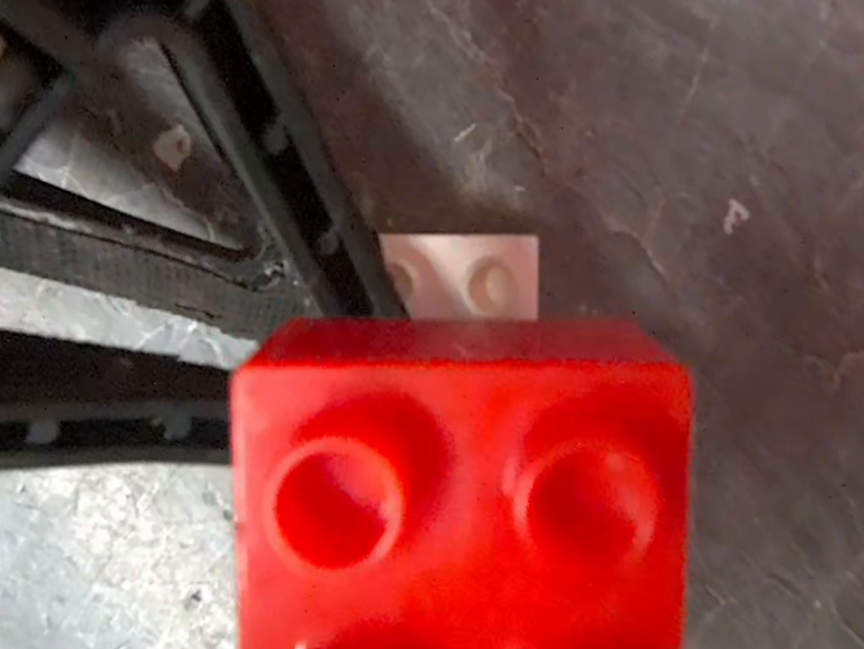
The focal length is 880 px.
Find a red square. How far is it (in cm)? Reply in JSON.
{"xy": [465, 464], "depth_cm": 6.2}
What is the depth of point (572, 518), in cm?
6.0
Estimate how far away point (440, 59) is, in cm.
16.1
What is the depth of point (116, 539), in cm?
16.5
